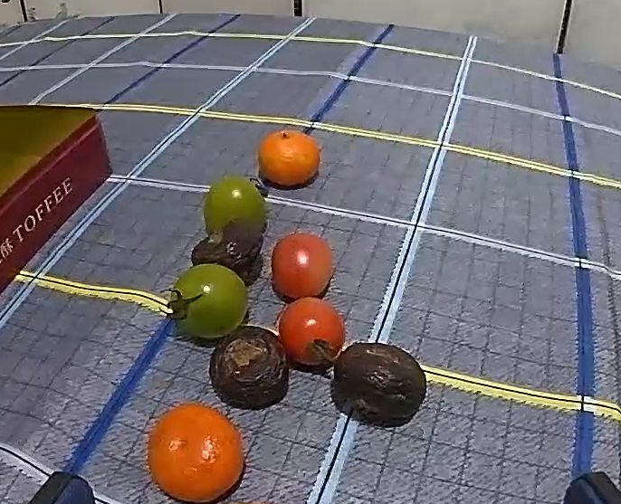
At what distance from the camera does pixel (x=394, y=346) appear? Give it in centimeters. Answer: It's roughly 24.0 cm from the lens.
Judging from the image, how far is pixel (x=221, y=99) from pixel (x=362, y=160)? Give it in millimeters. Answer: Roughly 166 mm.
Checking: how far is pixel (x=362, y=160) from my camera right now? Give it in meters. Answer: 0.396 m from the camera.
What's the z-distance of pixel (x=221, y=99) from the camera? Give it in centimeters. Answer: 48.7 cm, roughly.
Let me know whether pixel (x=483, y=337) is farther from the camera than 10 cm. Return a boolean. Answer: True
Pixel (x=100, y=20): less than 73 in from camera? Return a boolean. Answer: True
